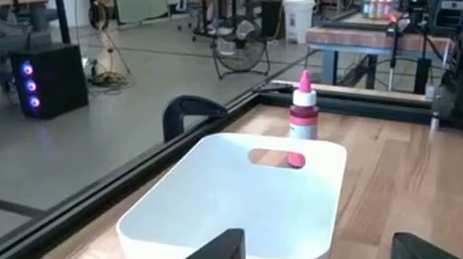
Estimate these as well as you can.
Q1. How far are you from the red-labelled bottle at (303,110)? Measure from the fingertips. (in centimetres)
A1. 43.4 cm.

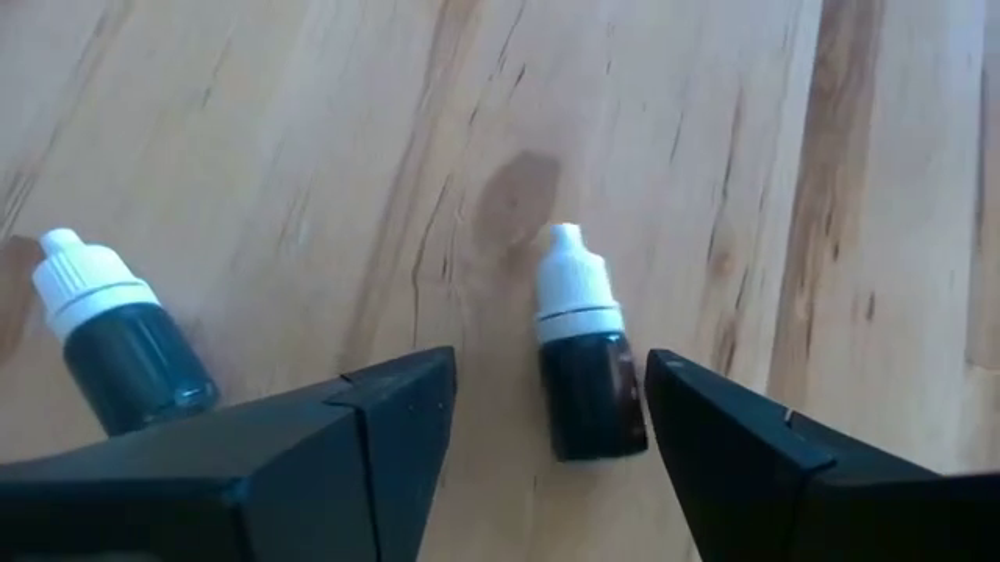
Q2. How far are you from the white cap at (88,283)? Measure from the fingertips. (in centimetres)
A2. 9.6 cm.

